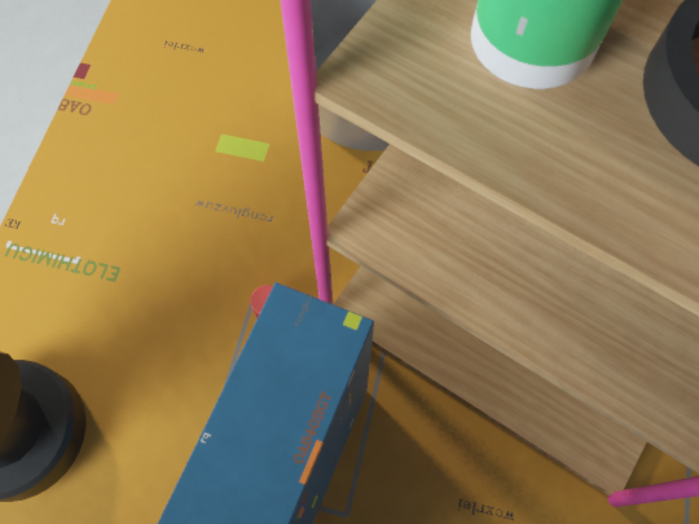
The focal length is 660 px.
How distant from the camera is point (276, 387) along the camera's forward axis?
381mm

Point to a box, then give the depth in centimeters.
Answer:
[268,444], 36.9 centimeters

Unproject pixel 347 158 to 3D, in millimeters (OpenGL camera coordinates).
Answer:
(-2, 106, -677)

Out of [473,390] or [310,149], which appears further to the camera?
[473,390]

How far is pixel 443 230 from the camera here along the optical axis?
17.93 inches

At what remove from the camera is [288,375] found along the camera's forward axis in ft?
1.259

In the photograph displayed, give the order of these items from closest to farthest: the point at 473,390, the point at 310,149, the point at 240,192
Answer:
the point at 310,149 < the point at 473,390 < the point at 240,192

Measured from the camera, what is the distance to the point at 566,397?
0.572 metres

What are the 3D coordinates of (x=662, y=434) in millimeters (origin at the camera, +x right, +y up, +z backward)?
(189, -104, -402)

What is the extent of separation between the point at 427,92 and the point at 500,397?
346mm

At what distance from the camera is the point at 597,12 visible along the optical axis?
26.3 cm

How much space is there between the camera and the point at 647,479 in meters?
0.554

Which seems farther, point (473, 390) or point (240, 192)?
point (240, 192)

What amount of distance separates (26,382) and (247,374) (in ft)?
0.893

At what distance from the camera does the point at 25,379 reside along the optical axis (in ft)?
1.811

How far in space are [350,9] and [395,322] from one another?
1.144 ft

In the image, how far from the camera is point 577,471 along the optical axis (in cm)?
54.8

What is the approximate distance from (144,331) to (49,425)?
112mm
